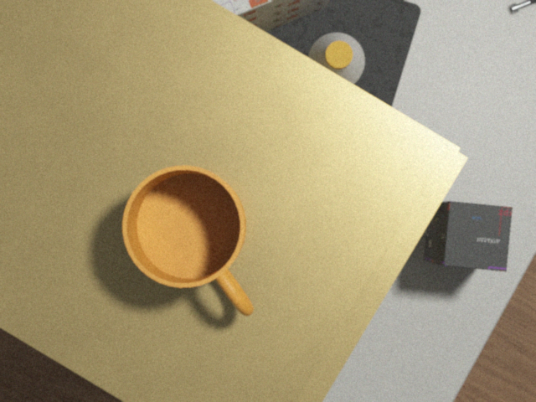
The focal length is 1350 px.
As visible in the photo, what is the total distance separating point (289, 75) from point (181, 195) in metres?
0.123

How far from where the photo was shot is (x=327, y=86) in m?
1.026

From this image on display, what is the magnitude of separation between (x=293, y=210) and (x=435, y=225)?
59.1 centimetres

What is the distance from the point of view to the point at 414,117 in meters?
1.681

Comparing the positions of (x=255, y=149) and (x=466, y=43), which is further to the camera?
(x=466, y=43)

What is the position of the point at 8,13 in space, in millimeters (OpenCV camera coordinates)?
(-197, -142, 1027)

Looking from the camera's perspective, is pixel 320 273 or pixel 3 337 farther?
pixel 3 337

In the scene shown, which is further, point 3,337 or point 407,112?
point 3,337

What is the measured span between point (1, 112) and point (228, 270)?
21.1 cm

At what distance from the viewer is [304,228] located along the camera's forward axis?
102.4cm

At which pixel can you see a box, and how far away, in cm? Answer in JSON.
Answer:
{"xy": [469, 236], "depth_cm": 148.8}

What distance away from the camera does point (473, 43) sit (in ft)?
5.520

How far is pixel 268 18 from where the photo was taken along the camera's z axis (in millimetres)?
1581

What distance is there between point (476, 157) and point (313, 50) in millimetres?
280

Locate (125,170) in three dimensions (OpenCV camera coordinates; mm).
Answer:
(-108, -23, 1025)

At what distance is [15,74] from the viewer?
102.6cm

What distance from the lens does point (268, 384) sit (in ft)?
3.356

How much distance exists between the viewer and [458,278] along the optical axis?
1679 mm
